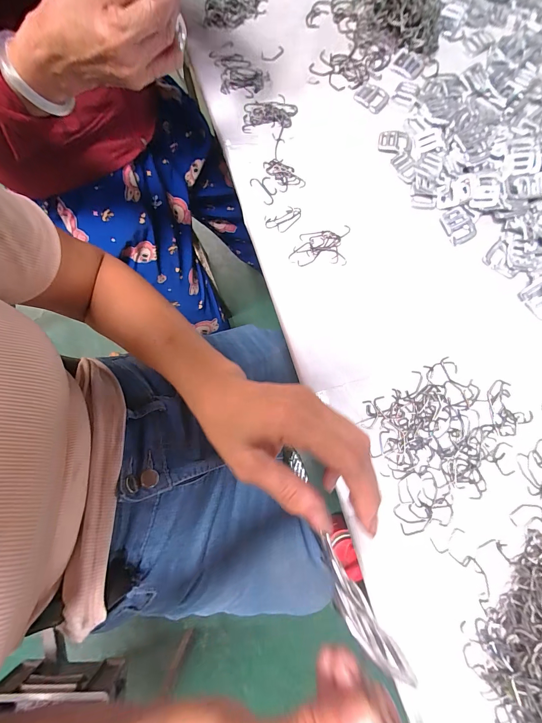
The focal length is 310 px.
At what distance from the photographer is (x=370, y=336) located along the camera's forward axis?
0.363 meters

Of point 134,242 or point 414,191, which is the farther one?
point 134,242

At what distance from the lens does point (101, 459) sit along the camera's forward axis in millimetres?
272

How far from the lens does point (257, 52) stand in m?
0.463

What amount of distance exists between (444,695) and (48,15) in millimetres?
679

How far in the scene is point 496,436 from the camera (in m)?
0.337

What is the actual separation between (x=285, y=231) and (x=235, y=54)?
30.7 cm

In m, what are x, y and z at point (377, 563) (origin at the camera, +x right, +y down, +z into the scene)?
(0.110, 0.208, 0.316)

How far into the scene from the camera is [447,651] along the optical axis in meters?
0.301

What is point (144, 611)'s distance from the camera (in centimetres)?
36.1

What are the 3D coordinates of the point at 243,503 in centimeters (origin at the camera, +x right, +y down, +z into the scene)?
(-3.8, 20.0, 42.9)

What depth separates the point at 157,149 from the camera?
51.7 centimetres

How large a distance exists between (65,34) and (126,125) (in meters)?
0.243

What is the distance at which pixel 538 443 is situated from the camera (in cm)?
33.6

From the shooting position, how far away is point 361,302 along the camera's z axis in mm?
376

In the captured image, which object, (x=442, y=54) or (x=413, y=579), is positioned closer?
(x=413, y=579)

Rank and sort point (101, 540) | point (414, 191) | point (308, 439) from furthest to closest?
point (414, 191), point (101, 540), point (308, 439)

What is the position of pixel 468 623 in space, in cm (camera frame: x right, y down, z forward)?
(19.7, 26.2, 30.5)

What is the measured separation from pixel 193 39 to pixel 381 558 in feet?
2.374

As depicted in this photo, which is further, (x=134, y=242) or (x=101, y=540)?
(x=134, y=242)

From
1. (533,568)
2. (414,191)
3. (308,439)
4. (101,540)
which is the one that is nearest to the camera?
(308,439)

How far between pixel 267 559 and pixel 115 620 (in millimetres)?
200

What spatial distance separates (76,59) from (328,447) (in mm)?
372
